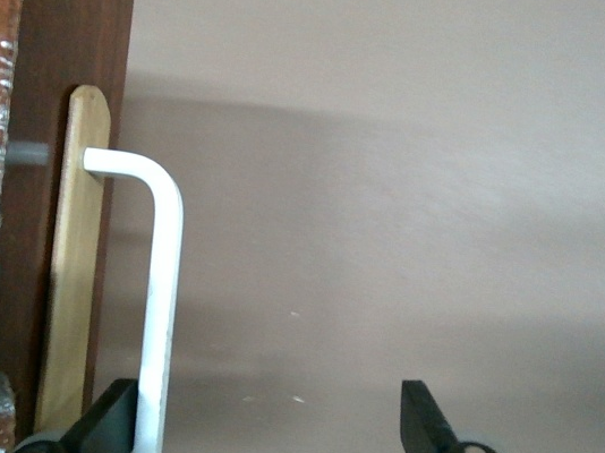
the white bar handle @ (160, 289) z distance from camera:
5.3 inches
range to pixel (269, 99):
11.5 inches
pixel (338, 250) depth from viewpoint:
11.3 inches
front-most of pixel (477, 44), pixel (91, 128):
Pixel (91, 128)
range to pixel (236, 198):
11.3 inches
